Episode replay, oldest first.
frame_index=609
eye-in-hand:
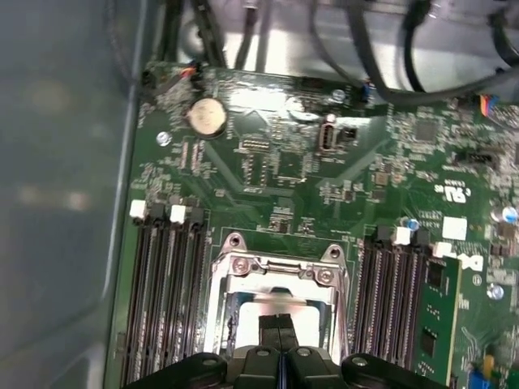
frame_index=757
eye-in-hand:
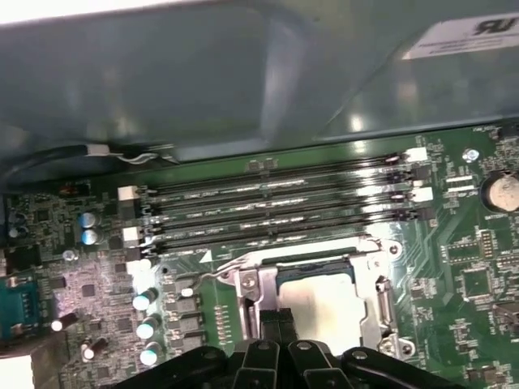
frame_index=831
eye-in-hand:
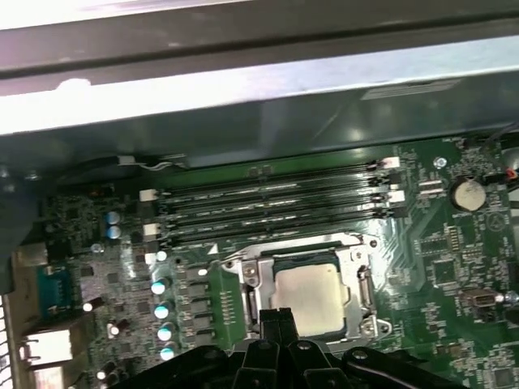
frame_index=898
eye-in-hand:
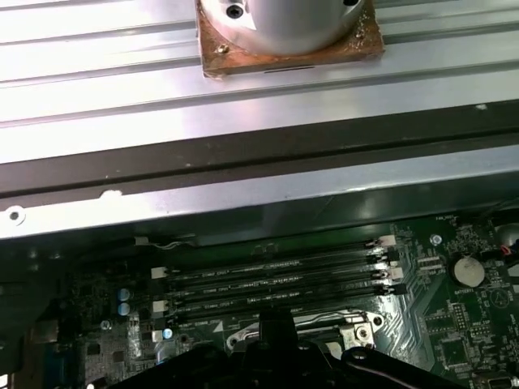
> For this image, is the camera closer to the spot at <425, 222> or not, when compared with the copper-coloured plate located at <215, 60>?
Yes.
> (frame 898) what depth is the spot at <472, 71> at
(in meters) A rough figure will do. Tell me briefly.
Its depth is about 0.27 m.
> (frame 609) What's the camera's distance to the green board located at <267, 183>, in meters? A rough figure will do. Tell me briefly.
The camera is 0.18 m from the green board located at <267, 183>.
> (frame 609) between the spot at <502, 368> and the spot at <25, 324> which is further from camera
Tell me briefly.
The spot at <502, 368> lies farther out.
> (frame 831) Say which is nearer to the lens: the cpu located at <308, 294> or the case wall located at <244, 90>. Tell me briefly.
The case wall is nearer.
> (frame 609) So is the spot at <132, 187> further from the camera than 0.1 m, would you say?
Yes.
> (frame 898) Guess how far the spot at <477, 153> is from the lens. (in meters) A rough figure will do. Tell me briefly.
About 0.08 m from the camera.
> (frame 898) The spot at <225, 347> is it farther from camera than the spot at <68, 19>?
No.
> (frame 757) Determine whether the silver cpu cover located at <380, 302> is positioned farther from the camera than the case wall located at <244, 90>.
Yes.
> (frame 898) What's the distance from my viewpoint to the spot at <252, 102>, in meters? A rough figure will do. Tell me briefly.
The spot at <252, 102> sits about 0.27 m away.
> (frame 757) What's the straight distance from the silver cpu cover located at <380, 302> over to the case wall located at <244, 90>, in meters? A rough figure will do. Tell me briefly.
It's about 0.14 m.
